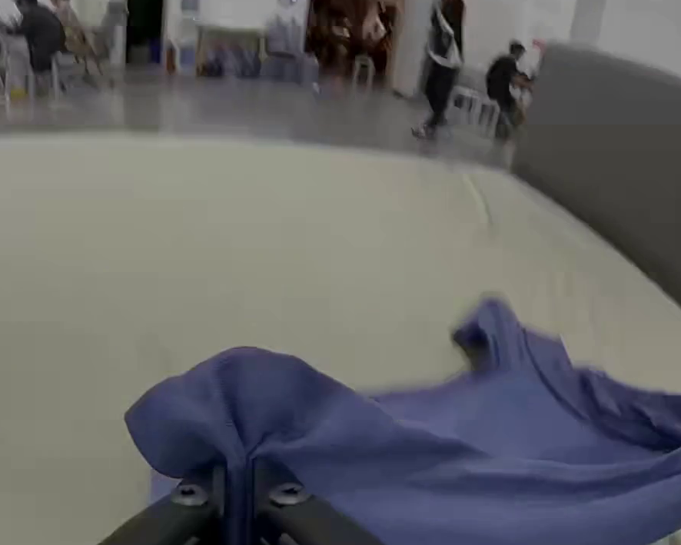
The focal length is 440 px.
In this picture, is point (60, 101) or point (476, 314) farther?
point (60, 101)

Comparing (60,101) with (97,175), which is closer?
(97,175)

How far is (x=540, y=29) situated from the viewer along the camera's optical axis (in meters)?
6.819

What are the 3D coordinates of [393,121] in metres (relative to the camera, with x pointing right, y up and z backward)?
(0.655, 1.713, -4.888)

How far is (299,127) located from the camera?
387.4 cm

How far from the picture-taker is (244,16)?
5857 millimetres

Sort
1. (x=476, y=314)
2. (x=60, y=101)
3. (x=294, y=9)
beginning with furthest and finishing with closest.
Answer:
(x=294, y=9) > (x=60, y=101) > (x=476, y=314)

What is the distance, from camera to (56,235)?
0.608 meters

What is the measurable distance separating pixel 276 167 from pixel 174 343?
27.22 inches

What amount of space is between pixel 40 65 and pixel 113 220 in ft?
13.450

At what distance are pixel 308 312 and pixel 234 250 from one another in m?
0.183

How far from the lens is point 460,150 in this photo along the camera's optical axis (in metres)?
4.366

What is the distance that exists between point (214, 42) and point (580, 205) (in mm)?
5851

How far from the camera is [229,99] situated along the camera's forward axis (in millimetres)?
4484

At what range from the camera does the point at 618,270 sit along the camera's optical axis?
98.2 cm

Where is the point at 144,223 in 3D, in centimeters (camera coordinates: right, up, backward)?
(-33.7, 8.7, -70.0)

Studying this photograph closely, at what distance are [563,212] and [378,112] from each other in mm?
4326

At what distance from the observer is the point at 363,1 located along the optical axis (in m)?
6.780

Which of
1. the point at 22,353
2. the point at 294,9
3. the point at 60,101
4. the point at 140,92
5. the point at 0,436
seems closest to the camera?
the point at 0,436

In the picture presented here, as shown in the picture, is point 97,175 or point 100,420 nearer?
point 100,420

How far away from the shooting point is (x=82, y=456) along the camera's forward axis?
0.318 meters

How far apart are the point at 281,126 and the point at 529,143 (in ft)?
9.110

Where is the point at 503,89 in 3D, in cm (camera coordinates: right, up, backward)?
(213.1, 222.4, -503.8)
